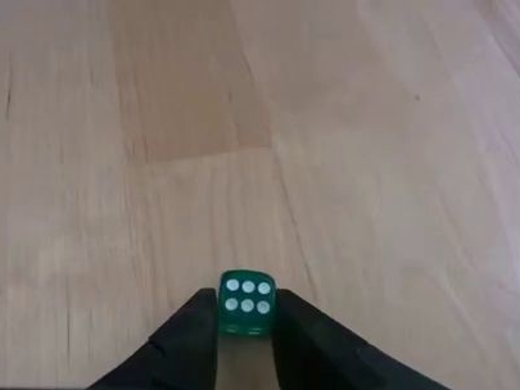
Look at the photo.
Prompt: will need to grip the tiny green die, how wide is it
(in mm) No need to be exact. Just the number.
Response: 13

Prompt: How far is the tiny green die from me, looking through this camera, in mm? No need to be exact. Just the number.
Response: 100

